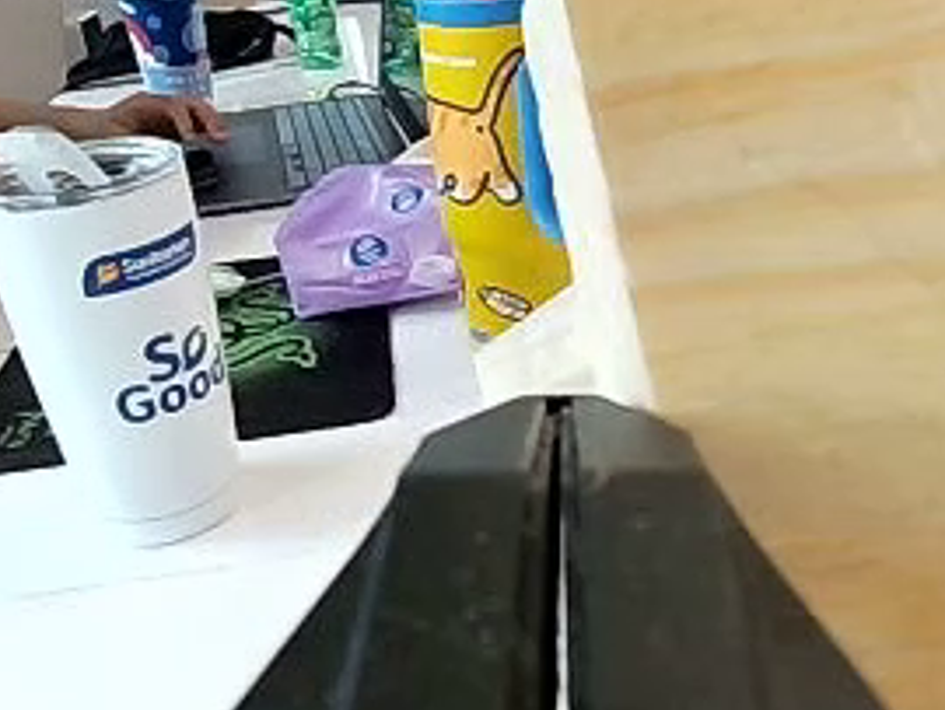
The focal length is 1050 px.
the white tumbler at (85, 229) length estimate: 18.3 cm
the purple pouch at (358, 243)/the white tumbler at (85, 229) farther from lens: The purple pouch
